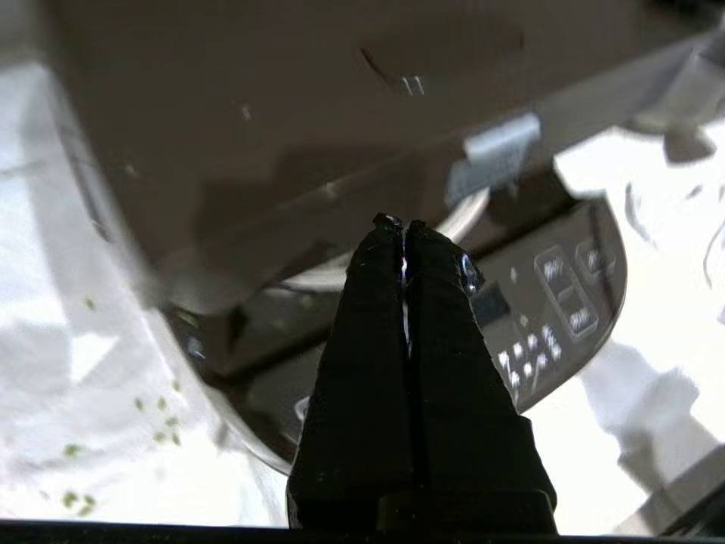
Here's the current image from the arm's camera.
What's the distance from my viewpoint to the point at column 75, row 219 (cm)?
36.9 centimetres
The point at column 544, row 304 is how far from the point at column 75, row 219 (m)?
0.335 metres
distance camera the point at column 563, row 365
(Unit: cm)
24.9 centimetres
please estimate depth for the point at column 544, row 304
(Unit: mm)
258 millimetres
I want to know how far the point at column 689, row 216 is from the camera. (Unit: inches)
18.6 inches
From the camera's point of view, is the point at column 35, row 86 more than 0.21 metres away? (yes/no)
yes
